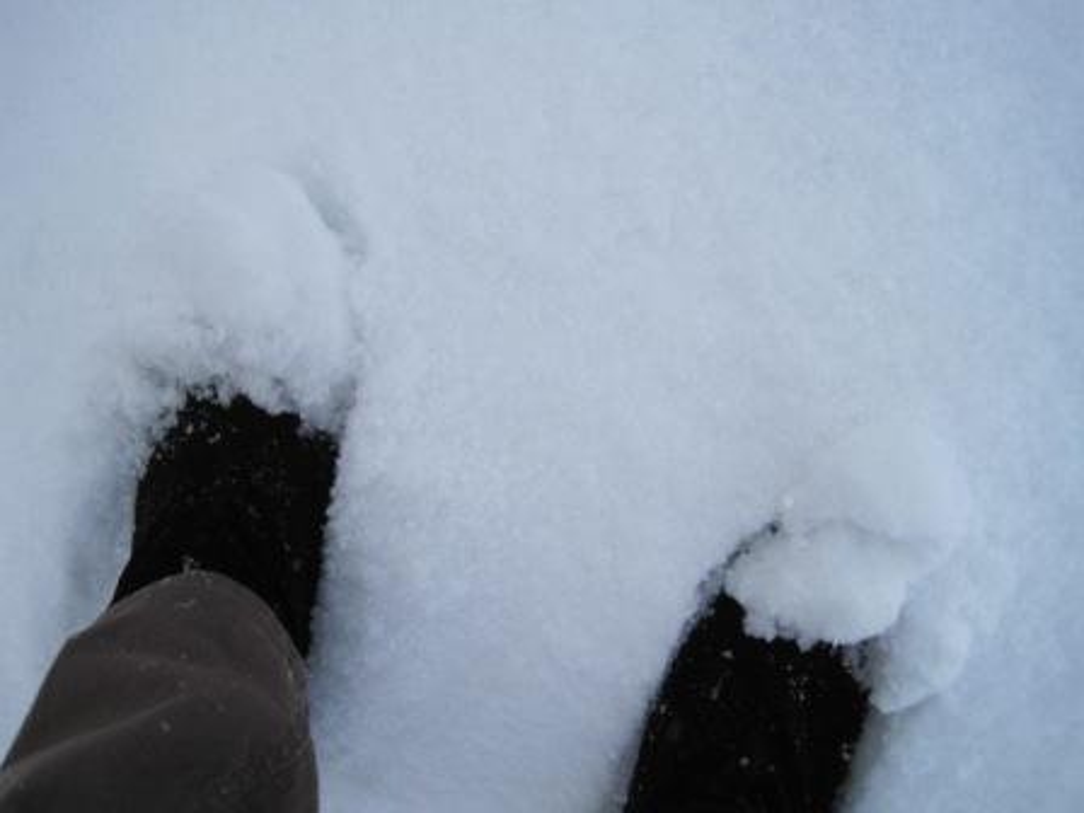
Operator: distance camera the black boot at pixel <238, 506>
Round it. Answer in a sentence.
Robot: As far as I can tell, the black boot at pixel <238, 506> is 67 cm from the camera.
Operator: Please report the distance between the lens and the clump of snow at pixel <872, 557>. Round it. Answer in a sentence.
Robot: Relative to the camera, the clump of snow at pixel <872, 557> sits at a depth of 64 cm.
Operator: Estimate the camera's range to pixel <683, 390>. Round it. Answer in a sentence.
Robot: As far as I can tell, pixel <683, 390> is 66 cm from the camera.
Operator: what depth is pixel <475, 335> at
Round it. Tell me briefly.
Robot: Pixel <475, 335> sits 66 cm from the camera.
Operator: Kindly provide the distance between the black boot at pixel <238, 506> and the clump of snow at pixel <872, 557>. Round it. Answer in a sentence.
Robot: The distance from the black boot at pixel <238, 506> to the clump of snow at pixel <872, 557> is 32 cm.
Operator: Judging from the image, how far is pixel <683, 390> from pixel <969, 436>? Round it. Tell me briefly.
Robot: The Euclidean distance from pixel <683, 390> to pixel <969, 436> measures 15 cm.
Operator: what depth is pixel <969, 436> at
Round it. Answer in a sentence.
Robot: Seen from the camera, pixel <969, 436> lies at a depth of 66 cm.
